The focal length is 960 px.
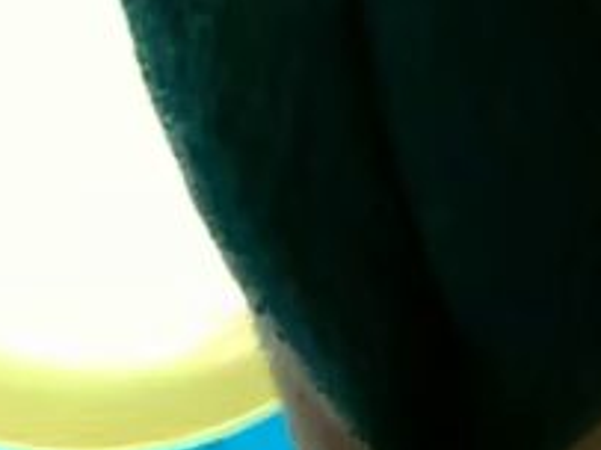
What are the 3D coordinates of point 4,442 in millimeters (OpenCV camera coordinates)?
(-73, 54, 262)

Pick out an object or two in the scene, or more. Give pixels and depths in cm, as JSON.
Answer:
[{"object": "green sponge", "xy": [460, 176], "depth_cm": 8.3}]

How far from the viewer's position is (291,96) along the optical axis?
8.6 centimetres

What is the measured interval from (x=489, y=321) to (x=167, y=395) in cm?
18.1

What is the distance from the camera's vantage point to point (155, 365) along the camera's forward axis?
258 millimetres

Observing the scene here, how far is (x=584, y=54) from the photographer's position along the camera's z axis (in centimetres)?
8.1

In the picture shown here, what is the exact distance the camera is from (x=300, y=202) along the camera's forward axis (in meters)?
0.086

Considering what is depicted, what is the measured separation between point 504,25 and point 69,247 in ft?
0.636

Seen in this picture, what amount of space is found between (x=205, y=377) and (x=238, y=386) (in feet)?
0.037

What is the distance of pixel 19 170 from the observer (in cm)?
25.9

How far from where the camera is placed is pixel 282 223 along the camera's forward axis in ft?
0.285

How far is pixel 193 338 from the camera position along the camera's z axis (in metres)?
0.252

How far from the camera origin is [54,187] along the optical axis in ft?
0.842

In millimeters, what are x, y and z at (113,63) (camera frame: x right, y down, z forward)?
(-45, -40, 243)
